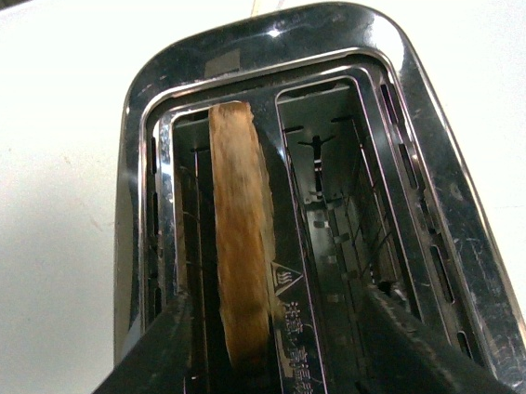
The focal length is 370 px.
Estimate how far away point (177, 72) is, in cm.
19.6
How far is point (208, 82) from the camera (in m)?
0.188
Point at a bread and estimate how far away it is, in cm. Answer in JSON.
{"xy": [241, 254], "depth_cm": 12.6}
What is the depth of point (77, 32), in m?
0.509
